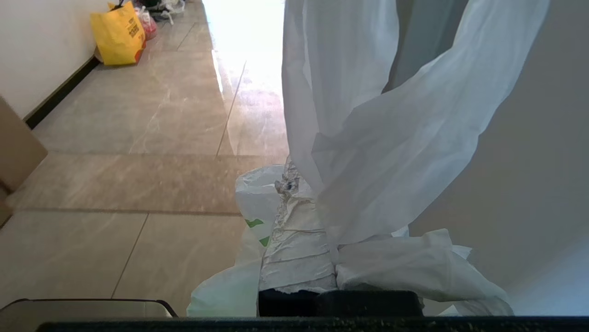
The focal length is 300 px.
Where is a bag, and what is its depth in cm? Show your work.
Location: (117, 29)
Endpoints: (96, 43), (143, 29)
Span in pixels = √((143 − 96)² + (43 − 29)²) = 49 px
Physical span ≈ 23.7 cm
Depth = focal length × physical span / span in pixels = 300 × 23.7 / 49 = 145.1 cm
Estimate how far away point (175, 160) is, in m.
1.045
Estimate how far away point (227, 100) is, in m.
1.298
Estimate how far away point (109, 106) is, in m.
1.269
